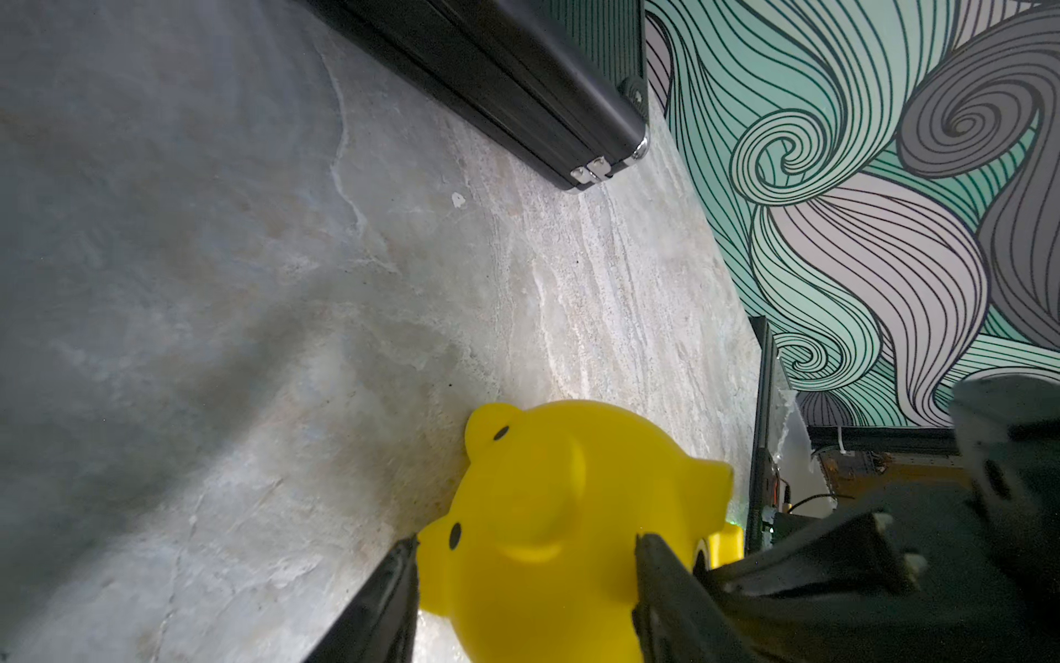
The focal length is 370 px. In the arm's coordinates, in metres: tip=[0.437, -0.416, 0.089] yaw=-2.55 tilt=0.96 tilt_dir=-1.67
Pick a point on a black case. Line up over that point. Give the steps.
Black case: pixel (517, 86)
Where the gripper would land: (394, 503)
Offset right in the picture ≈ 0.032 m
Offset up in the picture ≈ 0.181 m
Picture right, in the arm's axes = (cos(yaw), sin(yaw)) = (cos(-2.55), sin(-2.55)) = (-0.830, -0.558)
Picture up, in the arm's axes = (-sin(yaw), cos(yaw)) = (0.558, -0.830)
Move = offset right × picture right + offset up × picture up = 0.032 × (-0.830, -0.558) + 0.181 × (0.558, -0.830) = (0.074, -0.168) m
Goal = tip + move = (0.437, -0.416) + (0.074, -0.168) = (0.511, -0.584) m
Length of the move = √(0.074² + (-0.168)²) = 0.184 m
Lined up before moving (within 0.02 m)? 0.184 ≥ 0.02, so no
